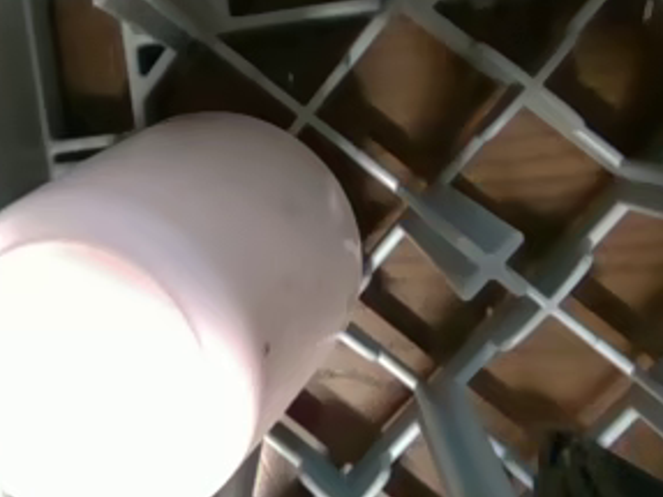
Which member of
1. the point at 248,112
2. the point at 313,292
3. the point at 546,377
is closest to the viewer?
the point at 313,292

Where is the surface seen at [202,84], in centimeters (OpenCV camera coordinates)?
(-3.5, -4.4, 19.8)

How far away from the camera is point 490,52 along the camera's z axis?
186 mm

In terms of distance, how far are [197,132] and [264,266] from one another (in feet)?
0.16

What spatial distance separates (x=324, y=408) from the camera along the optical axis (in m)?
0.23

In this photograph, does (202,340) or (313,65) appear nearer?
(202,340)

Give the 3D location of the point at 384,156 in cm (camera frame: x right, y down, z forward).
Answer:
(1.4, -2.5, 21.2)

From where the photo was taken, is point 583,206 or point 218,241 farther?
point 583,206

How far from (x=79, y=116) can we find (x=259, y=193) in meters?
0.09

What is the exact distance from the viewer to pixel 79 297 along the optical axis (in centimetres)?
11.0

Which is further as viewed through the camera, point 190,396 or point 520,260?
point 520,260

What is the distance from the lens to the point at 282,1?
19.8cm

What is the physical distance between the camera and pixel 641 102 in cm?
21.1

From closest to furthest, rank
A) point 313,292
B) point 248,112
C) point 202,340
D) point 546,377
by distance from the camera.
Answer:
point 202,340, point 313,292, point 248,112, point 546,377

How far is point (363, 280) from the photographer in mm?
206

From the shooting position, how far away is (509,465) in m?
0.22

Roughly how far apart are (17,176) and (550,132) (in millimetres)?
139

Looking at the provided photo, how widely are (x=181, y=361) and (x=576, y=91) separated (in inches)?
5.68

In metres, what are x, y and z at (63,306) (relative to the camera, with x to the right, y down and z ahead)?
(-0.041, 0.009, 0.110)

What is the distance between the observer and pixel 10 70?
17.5 cm

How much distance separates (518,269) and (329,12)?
3.36 inches

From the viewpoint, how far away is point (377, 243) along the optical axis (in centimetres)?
20.6

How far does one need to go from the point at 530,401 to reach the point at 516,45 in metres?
0.10
